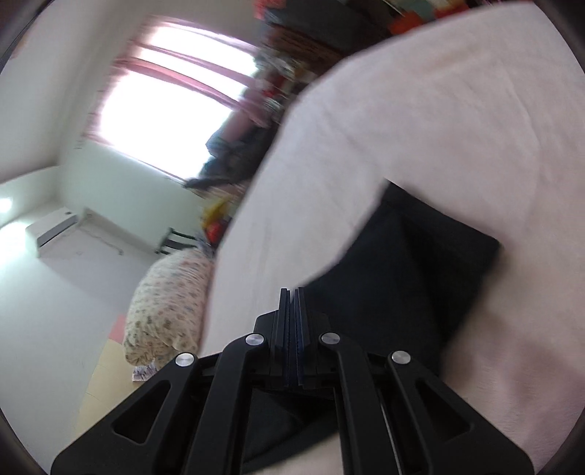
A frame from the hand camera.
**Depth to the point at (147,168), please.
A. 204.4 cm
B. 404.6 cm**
A

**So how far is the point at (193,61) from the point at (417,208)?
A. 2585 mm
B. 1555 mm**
A

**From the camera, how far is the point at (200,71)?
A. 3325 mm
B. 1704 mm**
B

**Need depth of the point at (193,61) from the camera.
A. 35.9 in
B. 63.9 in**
B

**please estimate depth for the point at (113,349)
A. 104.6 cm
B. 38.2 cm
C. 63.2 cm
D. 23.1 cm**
A

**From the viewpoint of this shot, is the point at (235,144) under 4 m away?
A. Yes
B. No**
A

